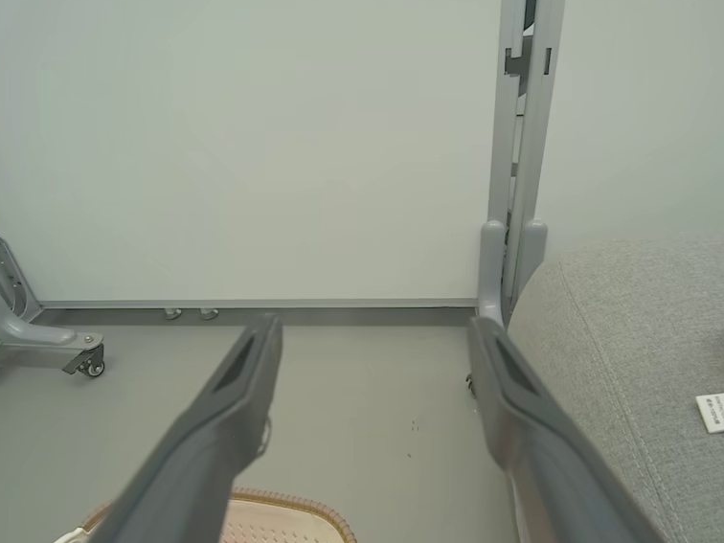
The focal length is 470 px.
(1) Any idea how far the basket @ (320, 531) is from the spot at pixel (587, 174)?
[A] 0.199 m
[B] 0.359 m
[C] 0.646 m
Solution: C
(2) The spot at pixel (300, 28) further away than the basket @ (320, 531)?
[A] Yes
[B] No
Solution: A
(3) Is the gap between the camera and the spot at pixel (477, 104) smaller than 0.38 m?
[A] No
[B] Yes
Solution: A
(4) What distance is the spot at pixel (187, 284) from the camera at?
[A] 0.943 m
[B] 0.458 m
Solution: A
(5) Give me the range from the camera to the spot at pixel (525, 86).
[A] 1.059 m
[B] 0.708 m
Solution: B
(6) Quick one: depth of the spot at pixel (587, 174)?
[A] 1.599 m
[B] 0.354 m
[C] 3.399 m
[D] 0.753 m
Solution: D
(7) How far is the spot at pixel (525, 86) from the spot at pixel (300, 28)?
[A] 1.729 m
[B] 0.587 m
[C] 0.342 m
[D] 1.008 m
Solution: C
(8) Could you estimate how far the spot at pixel (455, 218) is from the camera?
[A] 1.429 m
[B] 0.466 m
[C] 0.816 m
Solution: C
